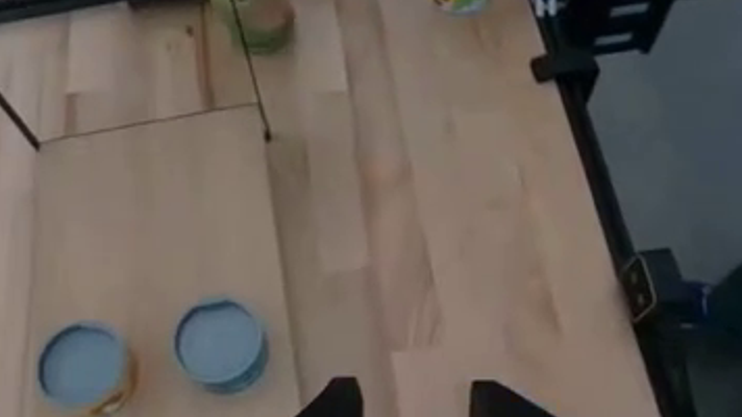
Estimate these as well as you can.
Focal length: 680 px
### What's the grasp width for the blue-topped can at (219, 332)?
The blue-topped can at (219, 332): about 71 millimeters.

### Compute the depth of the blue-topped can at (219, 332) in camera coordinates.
489 millimeters, roughly.

